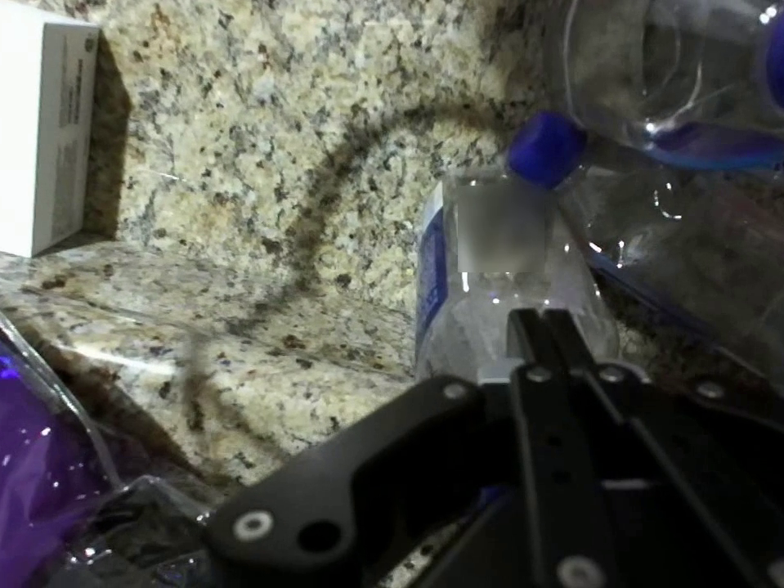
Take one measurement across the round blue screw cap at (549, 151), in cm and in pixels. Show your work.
Physical size ≈ 2.8 cm
Opposite edges: (522, 129), (572, 171)
Apparent size = √((572 - 522)² + (171 - 129)²) = 65 px
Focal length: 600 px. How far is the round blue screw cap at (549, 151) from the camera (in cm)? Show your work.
Distance from the camera = focal length × physical size / apparent size = 600 × 2.8 / 65 = 25.8 cm
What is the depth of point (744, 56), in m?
0.14
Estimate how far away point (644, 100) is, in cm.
17.3
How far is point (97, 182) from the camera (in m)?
0.30
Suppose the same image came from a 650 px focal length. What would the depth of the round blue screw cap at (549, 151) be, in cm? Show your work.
Distance from the camera = focal length × physical size / apparent size = 650 × 2.8 / 65 = 28.0 cm
